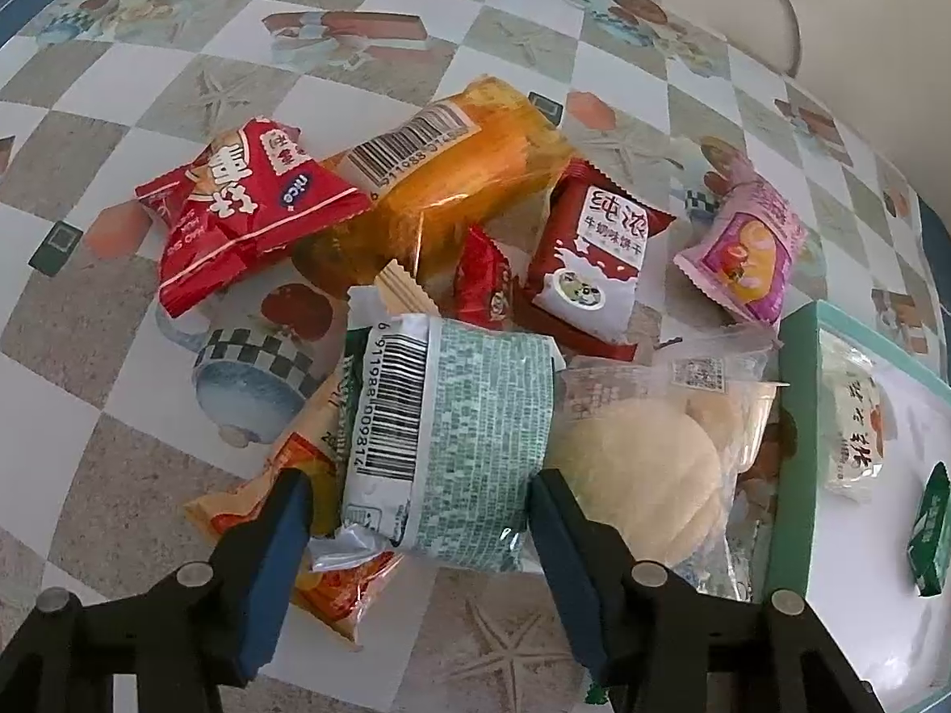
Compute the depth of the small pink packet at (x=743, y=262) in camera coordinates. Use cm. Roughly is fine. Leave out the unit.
18
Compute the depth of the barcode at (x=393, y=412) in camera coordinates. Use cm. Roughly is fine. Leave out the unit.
11
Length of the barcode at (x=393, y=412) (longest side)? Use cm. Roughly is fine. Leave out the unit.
3
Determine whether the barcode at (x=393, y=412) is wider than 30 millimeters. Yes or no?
no
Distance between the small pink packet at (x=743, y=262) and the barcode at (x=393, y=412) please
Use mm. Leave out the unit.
175
